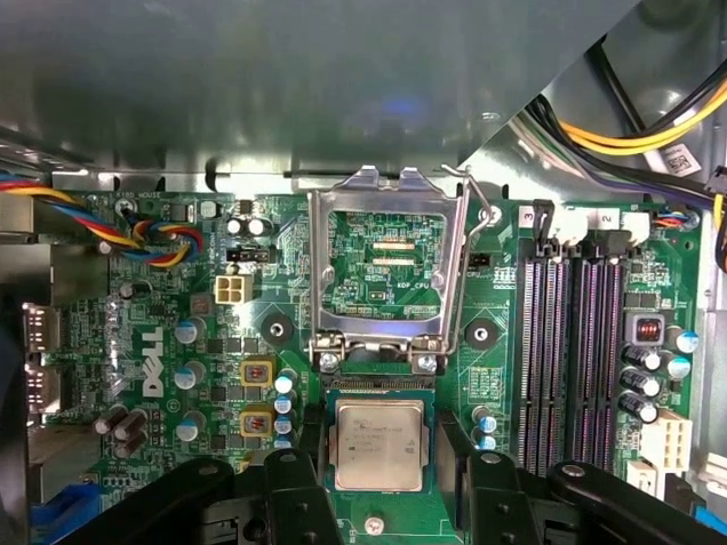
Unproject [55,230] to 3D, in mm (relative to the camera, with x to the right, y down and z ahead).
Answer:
(-101, -14, 146)

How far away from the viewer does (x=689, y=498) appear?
15.2 centimetres

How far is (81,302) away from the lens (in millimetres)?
166

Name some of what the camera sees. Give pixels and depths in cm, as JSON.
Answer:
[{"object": "green motherboard", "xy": [145, 339], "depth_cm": 16.7}, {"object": "small flat square silver-topped cpu", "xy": [377, 445], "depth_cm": 15.4}]

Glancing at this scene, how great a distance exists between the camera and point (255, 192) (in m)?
0.171

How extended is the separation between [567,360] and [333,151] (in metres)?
0.114

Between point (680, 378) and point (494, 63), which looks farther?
point (680, 378)

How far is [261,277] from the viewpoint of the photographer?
166 mm

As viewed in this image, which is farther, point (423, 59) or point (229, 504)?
point (229, 504)

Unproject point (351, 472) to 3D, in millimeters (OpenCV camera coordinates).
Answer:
(-4, 69, 155)

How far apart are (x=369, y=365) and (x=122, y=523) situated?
9.8 centimetres

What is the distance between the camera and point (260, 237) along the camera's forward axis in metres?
0.163

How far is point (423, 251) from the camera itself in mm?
166

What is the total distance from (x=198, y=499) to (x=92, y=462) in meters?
0.098

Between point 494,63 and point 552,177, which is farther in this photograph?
point 552,177

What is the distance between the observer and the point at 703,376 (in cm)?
17.7

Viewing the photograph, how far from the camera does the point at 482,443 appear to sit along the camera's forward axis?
0.160 m

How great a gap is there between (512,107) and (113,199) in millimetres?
143
